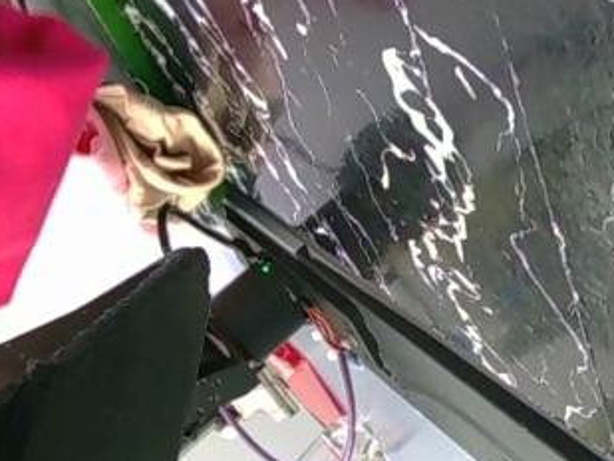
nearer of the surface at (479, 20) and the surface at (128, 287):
surface at (128, 287)
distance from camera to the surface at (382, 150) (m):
0.305
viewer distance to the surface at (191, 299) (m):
0.143
